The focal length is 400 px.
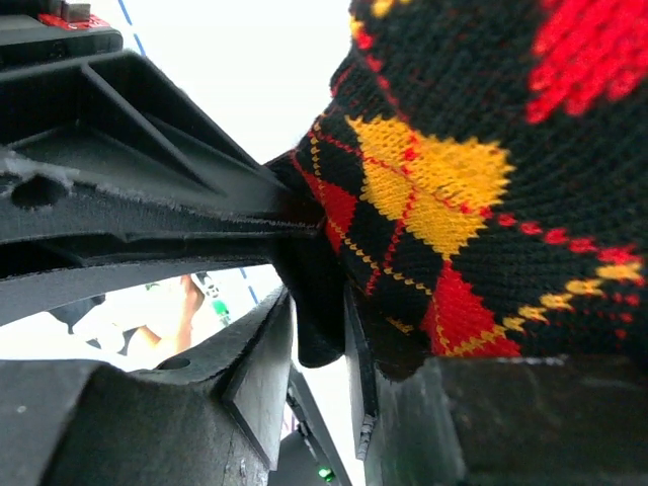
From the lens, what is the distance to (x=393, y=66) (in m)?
0.064

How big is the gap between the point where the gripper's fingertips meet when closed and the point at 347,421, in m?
0.179

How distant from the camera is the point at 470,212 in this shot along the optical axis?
0.215 feet

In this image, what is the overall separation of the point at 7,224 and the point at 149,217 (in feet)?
0.091

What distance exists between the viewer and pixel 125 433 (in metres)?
0.042

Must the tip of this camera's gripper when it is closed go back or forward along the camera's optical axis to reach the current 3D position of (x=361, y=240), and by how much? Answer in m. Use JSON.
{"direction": "back", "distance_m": 0.041}

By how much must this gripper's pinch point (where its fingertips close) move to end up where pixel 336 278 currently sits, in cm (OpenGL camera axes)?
(0.7, 0.5, 0.9)

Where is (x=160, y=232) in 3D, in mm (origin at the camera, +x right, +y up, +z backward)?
(-45, 2, -103)

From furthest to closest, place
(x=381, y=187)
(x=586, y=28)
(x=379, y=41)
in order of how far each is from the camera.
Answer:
(x=381, y=187) → (x=379, y=41) → (x=586, y=28)

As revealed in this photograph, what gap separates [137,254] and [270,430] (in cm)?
5.9

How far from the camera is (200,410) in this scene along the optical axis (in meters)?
0.054

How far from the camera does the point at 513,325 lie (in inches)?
2.57

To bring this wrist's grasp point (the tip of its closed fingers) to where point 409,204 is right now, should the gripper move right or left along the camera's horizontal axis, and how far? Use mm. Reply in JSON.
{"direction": "right", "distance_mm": 21}

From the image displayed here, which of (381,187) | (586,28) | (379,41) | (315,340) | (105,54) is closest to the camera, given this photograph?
(586,28)

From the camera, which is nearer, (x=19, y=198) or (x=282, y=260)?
(x=19, y=198)

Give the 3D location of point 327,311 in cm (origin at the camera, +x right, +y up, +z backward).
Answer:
(-0.2, -2.5, -14.0)

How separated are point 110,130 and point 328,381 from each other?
0.742 ft

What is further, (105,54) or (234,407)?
(105,54)

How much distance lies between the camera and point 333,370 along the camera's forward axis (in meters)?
0.258

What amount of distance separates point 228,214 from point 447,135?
6.7 centimetres

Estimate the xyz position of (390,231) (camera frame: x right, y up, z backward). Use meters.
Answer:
(0.014, 0.002, -0.094)

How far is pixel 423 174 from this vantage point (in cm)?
7.1

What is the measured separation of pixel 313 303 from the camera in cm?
13.9

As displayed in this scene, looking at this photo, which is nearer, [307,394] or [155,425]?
[155,425]

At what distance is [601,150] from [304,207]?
0.307 ft

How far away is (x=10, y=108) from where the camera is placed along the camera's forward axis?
8.6 centimetres

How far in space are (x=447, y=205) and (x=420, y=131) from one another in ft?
0.045
